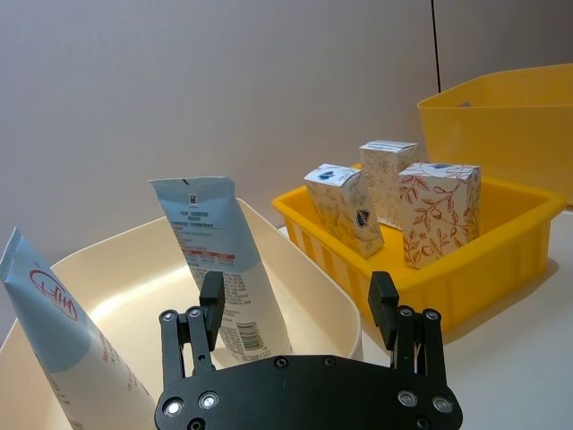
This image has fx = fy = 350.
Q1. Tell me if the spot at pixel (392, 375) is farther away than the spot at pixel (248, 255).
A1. no

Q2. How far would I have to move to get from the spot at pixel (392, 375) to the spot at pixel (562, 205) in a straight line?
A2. 24.7 centimeters

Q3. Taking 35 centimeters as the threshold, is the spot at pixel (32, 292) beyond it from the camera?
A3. no

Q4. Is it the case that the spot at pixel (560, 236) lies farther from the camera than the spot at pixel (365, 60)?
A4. no

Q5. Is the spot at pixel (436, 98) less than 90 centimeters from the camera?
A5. yes

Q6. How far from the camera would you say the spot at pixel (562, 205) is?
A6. 27.4 centimeters

